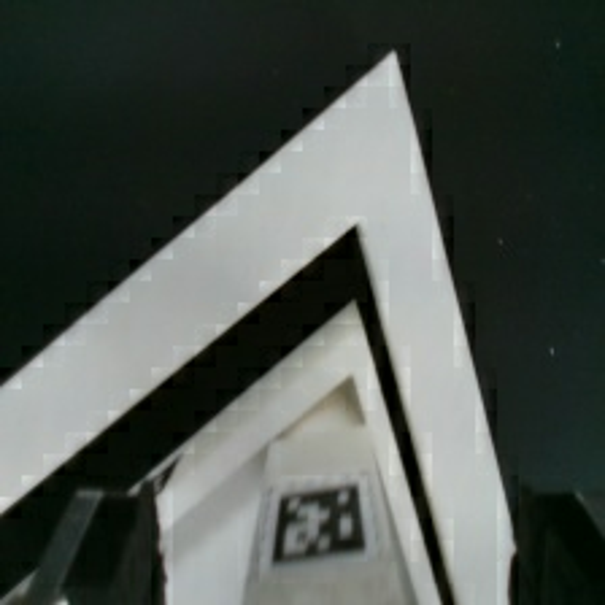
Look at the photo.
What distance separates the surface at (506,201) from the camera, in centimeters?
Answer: approx. 15.2 centimeters
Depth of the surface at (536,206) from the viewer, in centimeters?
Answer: approx. 15.1 centimeters
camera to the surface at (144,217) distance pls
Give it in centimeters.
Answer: approx. 15.6 centimeters
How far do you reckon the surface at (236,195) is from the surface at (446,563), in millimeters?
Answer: approx. 92 millimeters
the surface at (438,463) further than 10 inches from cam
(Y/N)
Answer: N
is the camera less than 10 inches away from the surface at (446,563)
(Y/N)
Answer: Y
